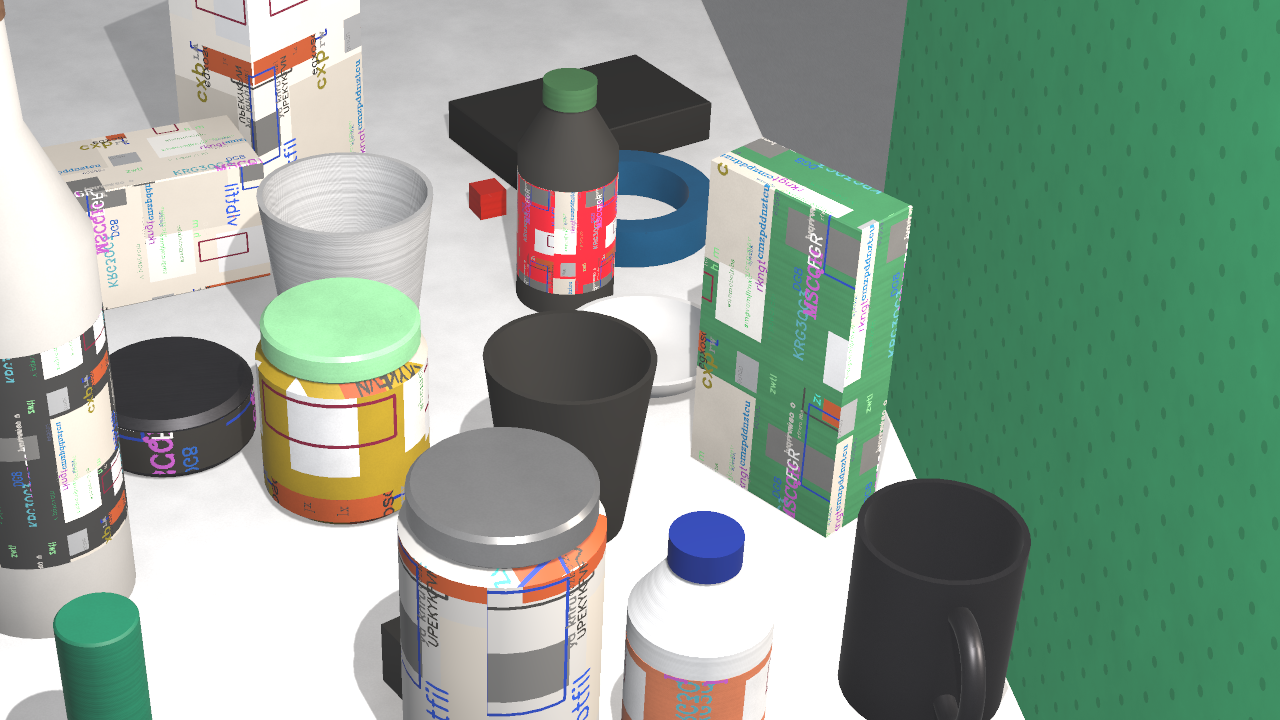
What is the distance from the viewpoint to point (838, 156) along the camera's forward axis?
3.298 m

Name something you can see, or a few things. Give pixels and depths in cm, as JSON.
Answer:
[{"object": "bottle", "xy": [698, 629], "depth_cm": 77.3}, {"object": "box", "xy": [169, 208], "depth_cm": 111.1}]

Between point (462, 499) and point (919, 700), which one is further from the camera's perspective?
point (919, 700)

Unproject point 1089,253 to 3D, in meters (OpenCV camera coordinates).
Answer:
(0.368, -0.087, 1.623)

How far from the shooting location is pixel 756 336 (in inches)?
37.75

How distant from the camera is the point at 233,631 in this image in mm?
902

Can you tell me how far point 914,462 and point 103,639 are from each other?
4.834 feet

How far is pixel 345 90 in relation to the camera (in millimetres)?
1224

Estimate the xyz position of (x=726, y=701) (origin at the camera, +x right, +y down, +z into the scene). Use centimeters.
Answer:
(3.4, 13.6, 78.8)

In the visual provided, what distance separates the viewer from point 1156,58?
1474 mm

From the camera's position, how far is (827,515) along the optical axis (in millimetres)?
970

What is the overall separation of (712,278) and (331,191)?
0.233 m

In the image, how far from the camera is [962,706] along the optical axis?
0.806 meters

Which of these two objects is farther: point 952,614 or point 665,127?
point 665,127

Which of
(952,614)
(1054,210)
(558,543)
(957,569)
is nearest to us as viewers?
(558,543)

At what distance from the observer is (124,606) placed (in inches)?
30.71

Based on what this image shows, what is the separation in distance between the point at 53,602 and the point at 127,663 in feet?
0.413

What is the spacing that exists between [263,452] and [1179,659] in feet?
2.625
